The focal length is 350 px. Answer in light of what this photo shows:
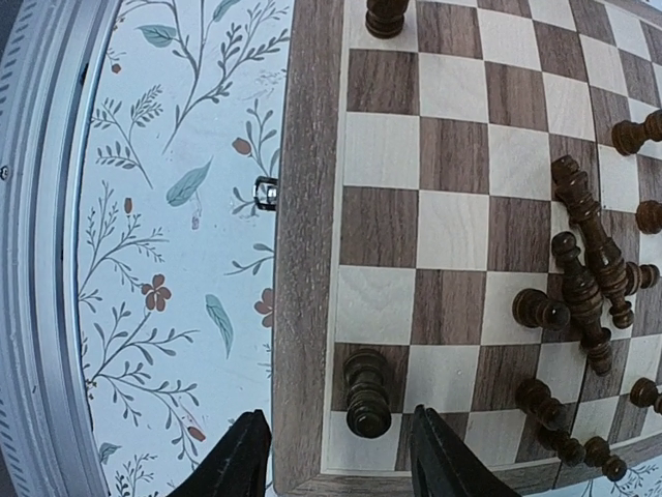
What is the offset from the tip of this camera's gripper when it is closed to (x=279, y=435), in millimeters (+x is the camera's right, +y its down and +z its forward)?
(-24, 30, 43)

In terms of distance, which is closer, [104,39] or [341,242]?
[341,242]

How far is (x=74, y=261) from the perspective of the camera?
16.7 cm

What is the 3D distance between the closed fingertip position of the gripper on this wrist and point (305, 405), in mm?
46

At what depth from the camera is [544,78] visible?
129 millimetres

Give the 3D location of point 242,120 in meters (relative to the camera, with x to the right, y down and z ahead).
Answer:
(-0.044, -0.061, 0.162)

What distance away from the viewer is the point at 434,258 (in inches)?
5.24

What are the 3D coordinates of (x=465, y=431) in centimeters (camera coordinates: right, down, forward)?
(5.8, 8.1, 13.2)

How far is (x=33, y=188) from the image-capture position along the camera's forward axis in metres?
0.168

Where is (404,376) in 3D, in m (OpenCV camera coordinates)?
(0.029, 0.052, 0.134)

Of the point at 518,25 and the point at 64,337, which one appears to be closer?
the point at 518,25

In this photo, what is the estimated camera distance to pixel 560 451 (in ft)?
0.366

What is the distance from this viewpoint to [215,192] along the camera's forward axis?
0.533 feet

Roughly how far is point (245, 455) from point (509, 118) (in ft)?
0.503

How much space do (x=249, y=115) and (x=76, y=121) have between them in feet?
0.384

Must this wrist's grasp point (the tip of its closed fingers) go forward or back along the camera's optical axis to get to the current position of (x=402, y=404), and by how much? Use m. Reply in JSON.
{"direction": "forward", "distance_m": 0.040}

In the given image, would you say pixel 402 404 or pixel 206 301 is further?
pixel 206 301

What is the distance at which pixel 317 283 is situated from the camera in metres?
0.136

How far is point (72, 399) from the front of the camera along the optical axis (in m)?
0.169

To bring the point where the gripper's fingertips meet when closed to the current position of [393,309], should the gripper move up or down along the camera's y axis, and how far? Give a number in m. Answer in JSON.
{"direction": "up", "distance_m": 0.028}

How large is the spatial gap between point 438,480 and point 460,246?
8.8cm

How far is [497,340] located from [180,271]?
14.9cm

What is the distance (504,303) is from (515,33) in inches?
4.89

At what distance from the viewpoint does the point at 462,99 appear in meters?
0.132

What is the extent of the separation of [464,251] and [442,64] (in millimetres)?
79
